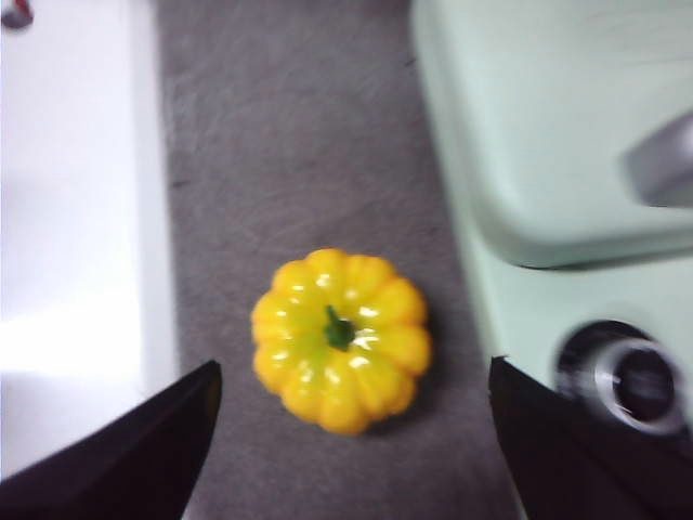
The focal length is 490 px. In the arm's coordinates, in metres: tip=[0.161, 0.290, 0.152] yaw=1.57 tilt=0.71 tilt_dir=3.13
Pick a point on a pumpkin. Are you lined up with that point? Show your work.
Pumpkin: at (341, 339)
Where the gripper would land if lowered vertically: (354, 396)
Error right in the image ≈ -0.005 m
Error up in the image ≈ 0.022 m
Image right, in the arm's axes = (cos(yaw), sin(yaw)) = (cos(1.57), sin(1.57)) = (0.001, 1.000)
Image up, in the arm's axes = (-sin(yaw), cos(yaw)) = (-1.000, 0.001)
Move = error right * image right + error up * image up = -0.005 * (0.001, 1.000) + 0.022 * (-1.000, 0.001) = (-0.022, -0.005) m
Target = tip + move = (0.161, 0.290) + (-0.022, -0.005) = (0.139, 0.285) m
Distance to move = sqrt((-0.022)^2 + (-0.005)^2) = 0.023 m
Lined up (within 0.02 m)? 0.023 >= 0.02, so no
